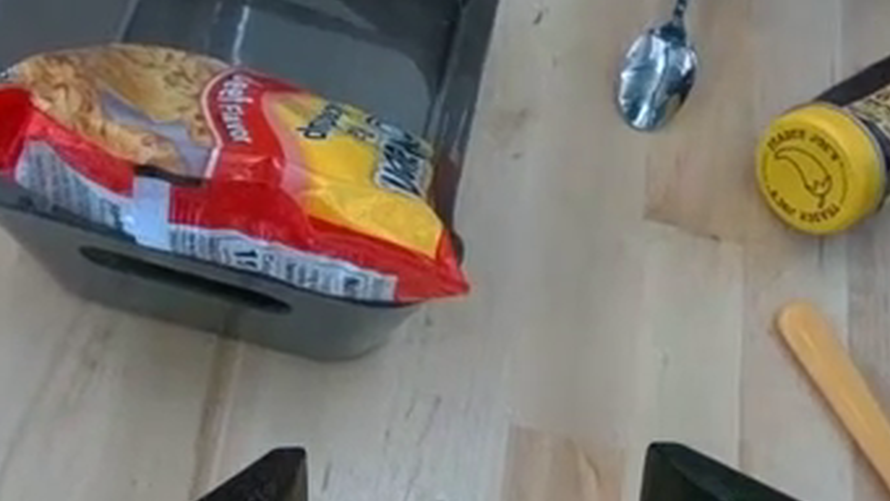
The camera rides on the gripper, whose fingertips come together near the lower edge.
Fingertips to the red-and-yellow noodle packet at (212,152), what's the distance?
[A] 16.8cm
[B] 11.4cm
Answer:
[B] 11.4cm
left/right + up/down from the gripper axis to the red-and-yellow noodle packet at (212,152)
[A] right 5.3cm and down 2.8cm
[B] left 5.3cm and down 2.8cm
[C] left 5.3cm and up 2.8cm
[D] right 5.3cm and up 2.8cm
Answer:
[C] left 5.3cm and up 2.8cm
